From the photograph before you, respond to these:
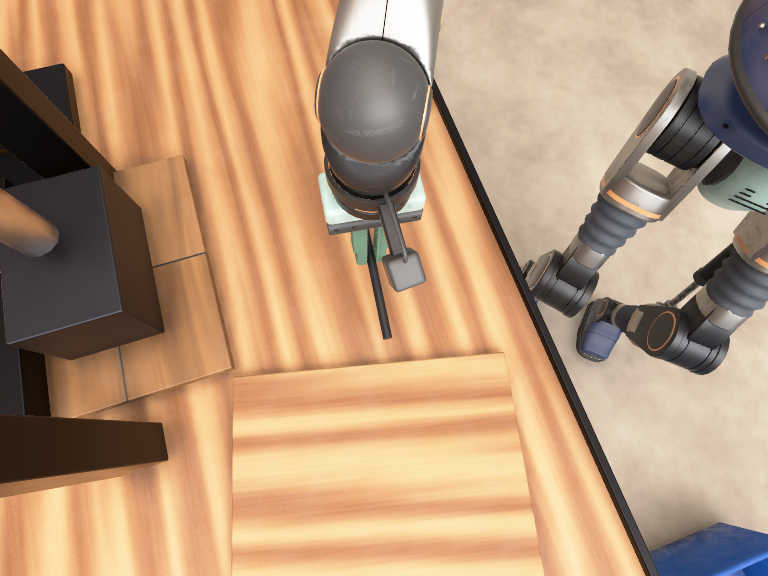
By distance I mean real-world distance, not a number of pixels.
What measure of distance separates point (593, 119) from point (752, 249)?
3.427ft

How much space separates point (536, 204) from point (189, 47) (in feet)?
3.87

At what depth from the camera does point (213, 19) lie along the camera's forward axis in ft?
2.11

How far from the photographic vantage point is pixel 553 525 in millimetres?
454

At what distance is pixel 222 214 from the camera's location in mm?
548

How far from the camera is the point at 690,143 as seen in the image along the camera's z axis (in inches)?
26.49

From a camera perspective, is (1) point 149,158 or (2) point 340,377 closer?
(2) point 340,377

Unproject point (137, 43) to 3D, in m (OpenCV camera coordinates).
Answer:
(-0.347, -0.344, 0.625)

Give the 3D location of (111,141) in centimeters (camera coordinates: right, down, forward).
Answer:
(-35.2, -18.9, 57.4)

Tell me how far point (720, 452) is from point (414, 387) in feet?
4.18

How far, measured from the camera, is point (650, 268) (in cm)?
144.5

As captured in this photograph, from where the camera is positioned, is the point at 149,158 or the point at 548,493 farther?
the point at 149,158

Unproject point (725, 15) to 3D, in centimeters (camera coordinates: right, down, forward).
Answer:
(138.7, -110.7, 180.6)

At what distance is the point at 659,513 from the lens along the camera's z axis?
121.8 centimetres

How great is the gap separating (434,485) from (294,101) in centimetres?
51.0

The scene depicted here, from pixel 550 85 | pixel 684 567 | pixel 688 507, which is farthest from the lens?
pixel 550 85

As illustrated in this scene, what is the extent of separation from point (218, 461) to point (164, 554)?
94 millimetres

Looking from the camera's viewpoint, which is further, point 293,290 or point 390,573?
point 293,290

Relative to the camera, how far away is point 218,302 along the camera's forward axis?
505mm

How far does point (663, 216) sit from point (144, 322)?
0.79 meters

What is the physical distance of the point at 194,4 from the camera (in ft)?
2.14

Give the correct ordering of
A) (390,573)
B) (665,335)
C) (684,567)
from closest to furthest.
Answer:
(390,573), (665,335), (684,567)

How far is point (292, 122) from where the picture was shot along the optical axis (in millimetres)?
594
